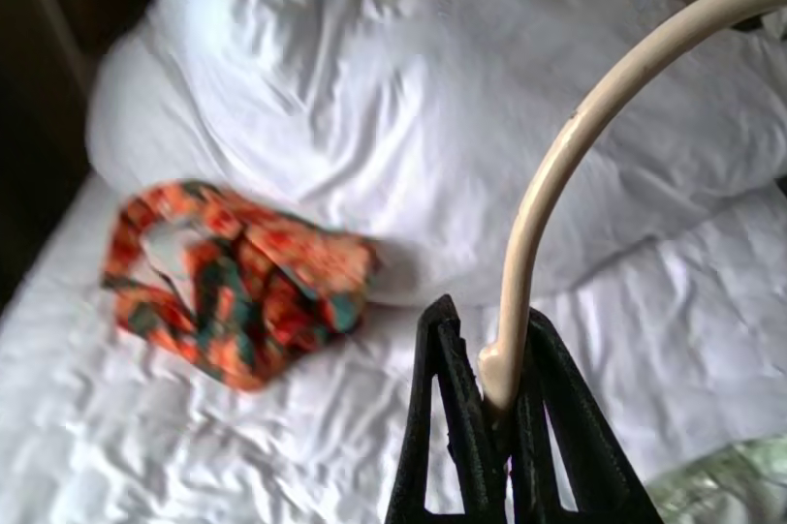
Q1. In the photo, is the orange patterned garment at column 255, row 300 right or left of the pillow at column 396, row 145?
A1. Left

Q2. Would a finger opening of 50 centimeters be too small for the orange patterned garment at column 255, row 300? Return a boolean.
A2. False

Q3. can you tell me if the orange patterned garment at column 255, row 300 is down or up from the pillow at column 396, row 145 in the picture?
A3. Down

